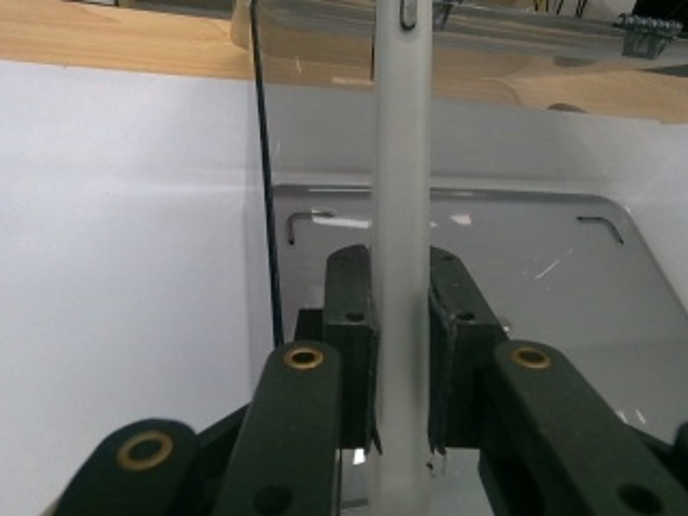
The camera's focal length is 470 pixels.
| additional distance the surface at column 127, row 35 beyond the surface at column 310, row 256 | 91 millimetres |
| additional distance the surface at column 493, row 121 beyond the surface at column 465, row 336 | 223 millimetres |
| additional distance the surface at column 231, row 44 beyond the surface at column 345, row 216 | 86 millimetres |
